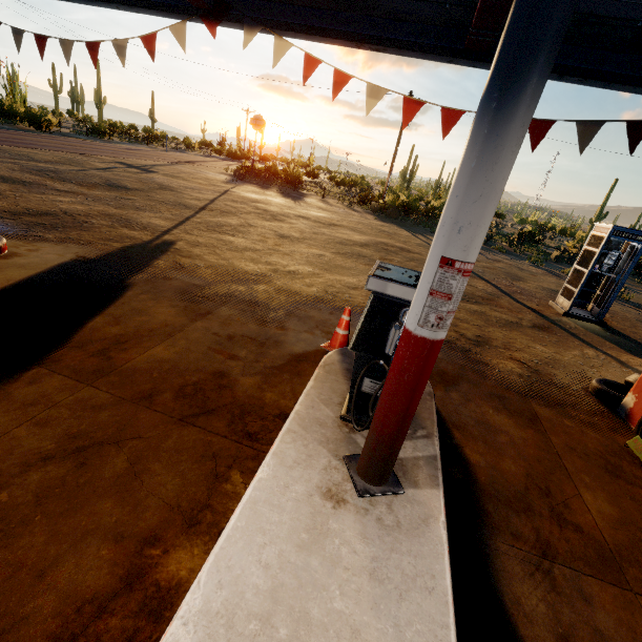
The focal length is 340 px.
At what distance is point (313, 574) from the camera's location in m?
2.05

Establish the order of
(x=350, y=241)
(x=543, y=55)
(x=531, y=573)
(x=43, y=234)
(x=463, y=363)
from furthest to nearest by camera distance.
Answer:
(x=350, y=241)
(x=43, y=234)
(x=463, y=363)
(x=531, y=573)
(x=543, y=55)

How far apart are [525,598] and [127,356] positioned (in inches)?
170

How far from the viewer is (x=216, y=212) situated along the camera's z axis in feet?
42.4

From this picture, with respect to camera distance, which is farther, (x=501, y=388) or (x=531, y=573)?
(x=501, y=388)

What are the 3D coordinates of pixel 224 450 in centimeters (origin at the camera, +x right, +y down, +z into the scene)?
(-86, 115, 300)

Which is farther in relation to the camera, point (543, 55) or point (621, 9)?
point (621, 9)

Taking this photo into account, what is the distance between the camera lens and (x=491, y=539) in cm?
274

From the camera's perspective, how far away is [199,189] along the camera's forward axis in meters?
16.5

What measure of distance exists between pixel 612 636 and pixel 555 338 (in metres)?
6.92

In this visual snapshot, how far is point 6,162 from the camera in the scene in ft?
39.1

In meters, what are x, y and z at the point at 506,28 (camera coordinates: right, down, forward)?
(0.91, -1.42, 1.63)

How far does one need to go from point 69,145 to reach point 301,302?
74.4ft

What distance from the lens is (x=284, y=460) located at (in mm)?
2780

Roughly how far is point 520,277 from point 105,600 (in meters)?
16.6

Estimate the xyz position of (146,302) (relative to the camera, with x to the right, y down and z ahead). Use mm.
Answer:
(-2768, -305, 5334)

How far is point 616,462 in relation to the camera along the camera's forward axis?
13.2ft

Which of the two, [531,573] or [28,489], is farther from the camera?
[531,573]

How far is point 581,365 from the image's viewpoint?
6.75 meters

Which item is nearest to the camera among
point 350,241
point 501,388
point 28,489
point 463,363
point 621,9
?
point 28,489

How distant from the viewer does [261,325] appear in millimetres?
5466

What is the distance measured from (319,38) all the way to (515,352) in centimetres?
614

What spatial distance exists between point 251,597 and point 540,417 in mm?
4357
